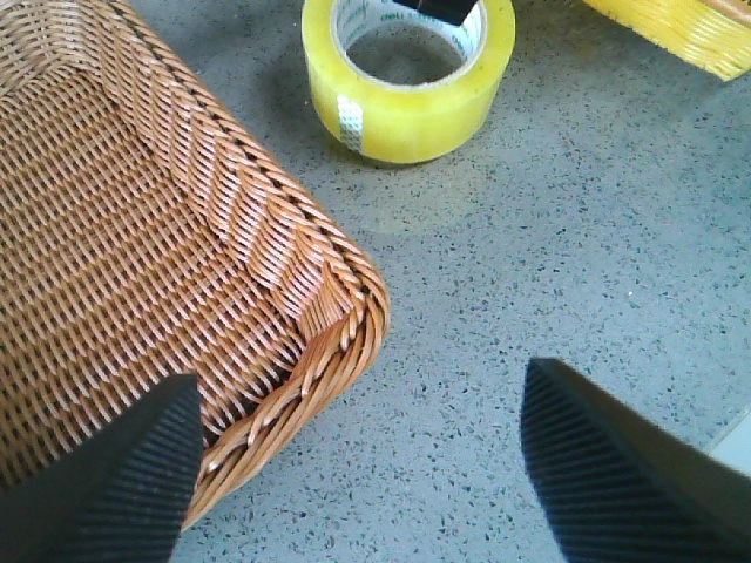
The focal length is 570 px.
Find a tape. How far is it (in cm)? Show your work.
Pixel: (404, 119)
Edges: (309, 82), (500, 82)
Span in pixels = 500 - 309 = 191 px
Physical span ≈ 10.0 cm
Depth = focal length × physical span / span in pixels = 570 × 10.0 / 191 = 29.8 cm
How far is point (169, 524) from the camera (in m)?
0.093
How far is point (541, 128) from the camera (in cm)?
34.3
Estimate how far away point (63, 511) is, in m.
0.067
